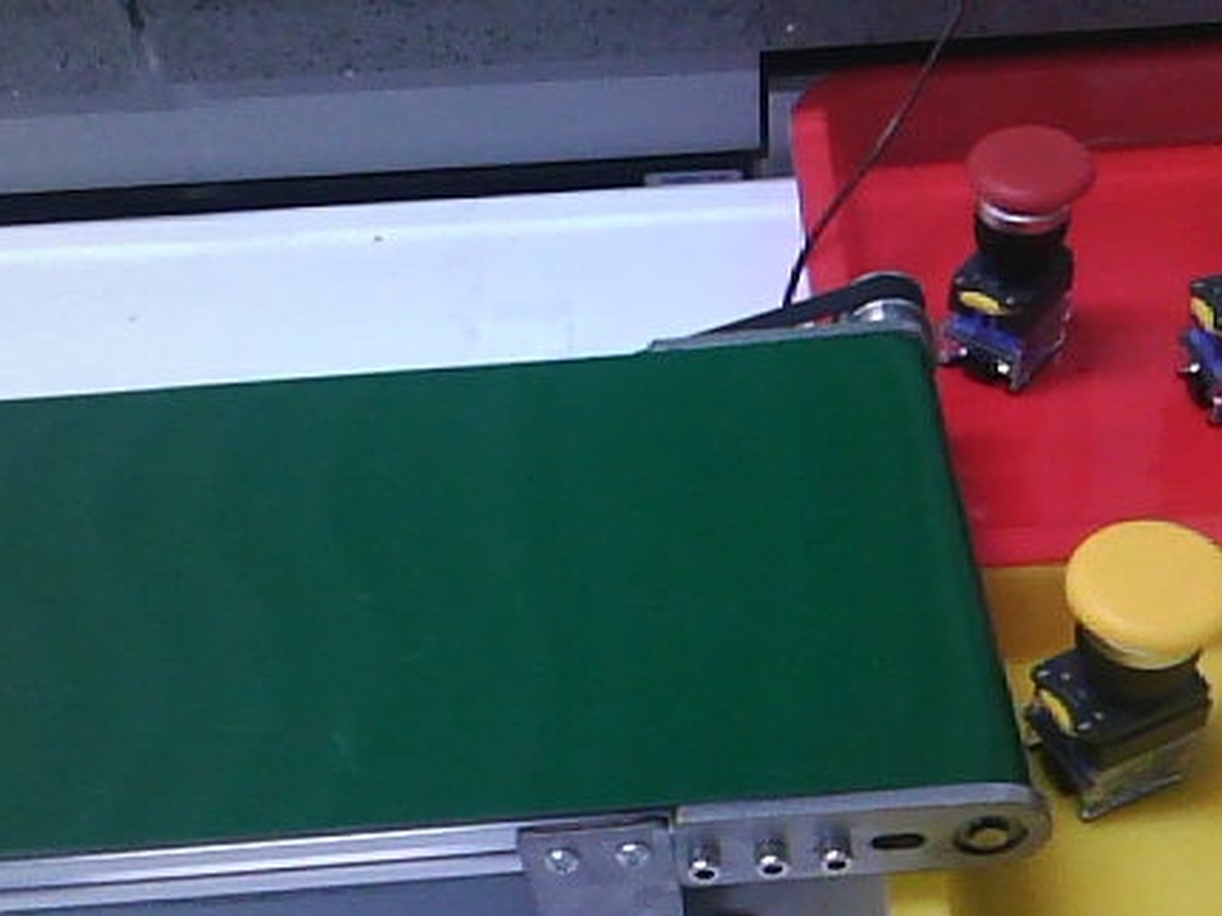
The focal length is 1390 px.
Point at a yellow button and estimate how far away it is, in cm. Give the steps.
Pixel: (1149, 582)
Edges: (1097, 533), (1206, 642)
Span in the image = √((1206 - 1097)² + (642 - 533)²) = 154 px
True span ≈ 3.5 cm
Depth = focal length × true span / span in the image = 1390 × 3.5 / 154 = 31.6 cm
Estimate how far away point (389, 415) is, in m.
0.378
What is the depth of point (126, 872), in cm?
30.1
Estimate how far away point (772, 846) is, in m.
0.299
